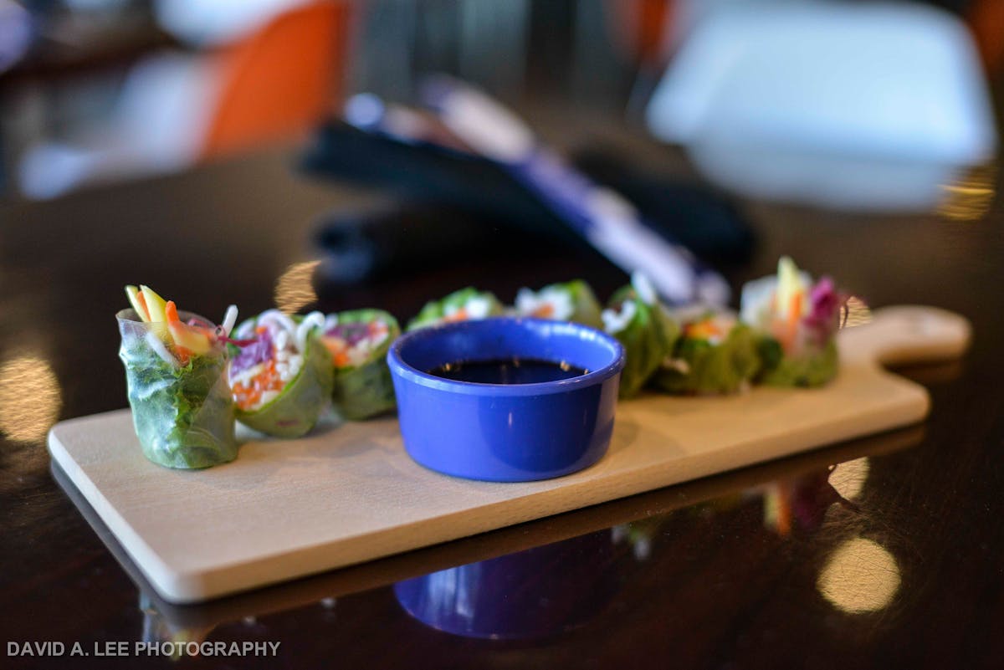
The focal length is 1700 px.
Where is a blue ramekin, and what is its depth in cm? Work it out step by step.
Pixel: (505, 409)
Endpoints: (398, 399), (616, 399)
Span in the image = 616 - 398 = 218 px
Actual span ≈ 7.1 cm
Distance = focal length * actual span / span in the image = 1700 * 7.1 / 218 = 55.4 cm
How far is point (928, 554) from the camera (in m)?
0.547
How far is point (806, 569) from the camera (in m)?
0.534
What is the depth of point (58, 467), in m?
0.589
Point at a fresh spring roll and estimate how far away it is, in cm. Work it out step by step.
Pixel: (177, 382)
Endpoints: (147, 288), (202, 467)
Span in the image = sqrt((202 - 147)^2 + (467 - 288)^2) = 187 px
Actual span ≈ 6.1 cm
Distance = focal length * actual span / span in the image = 1700 * 6.1 / 187 = 55.5 cm
